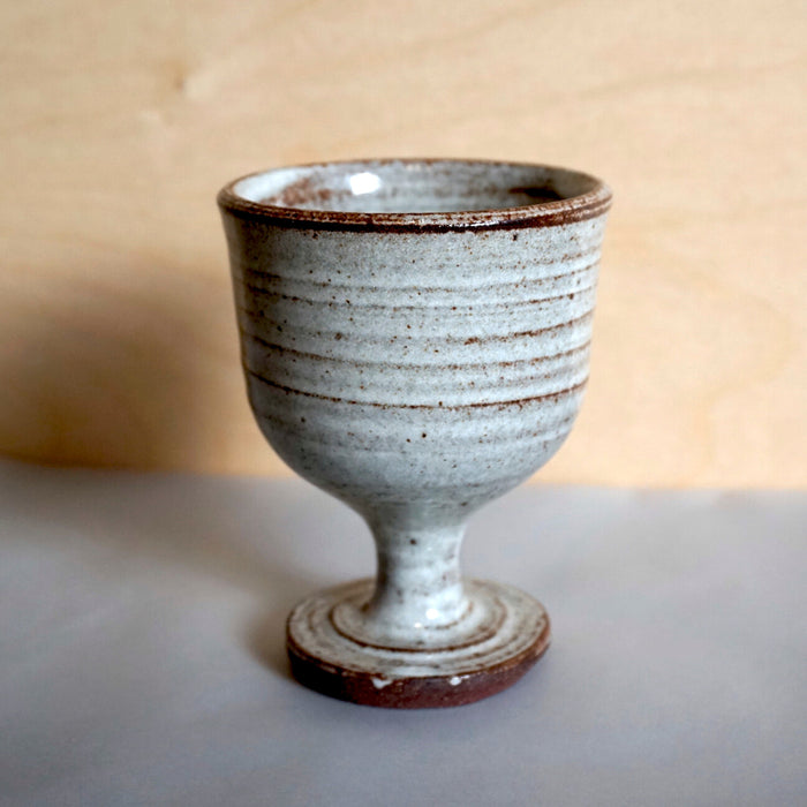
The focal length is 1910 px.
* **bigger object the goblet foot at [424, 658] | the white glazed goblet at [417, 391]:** the white glazed goblet
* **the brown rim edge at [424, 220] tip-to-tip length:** 77 millimeters
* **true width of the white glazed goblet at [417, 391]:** 70 millimeters
